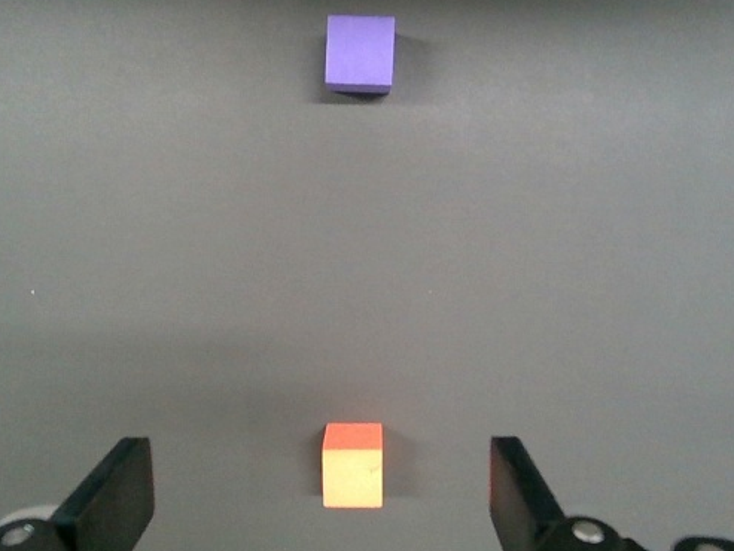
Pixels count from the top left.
From the viewpoint of this photo, the point at (x=615, y=304) is 0.610 m away.
The picture puts the orange block seen at (x=352, y=465) at a depth of 0.581 m.
The distance from the camera to the point at (x=247, y=457) minus the distance to the point at (x=81, y=527) comes out to 0.526 m.
Measured from the camera, the closer of the point at (x=151, y=508) and the purple block seen at (x=361, y=51) is the point at (x=151, y=508).
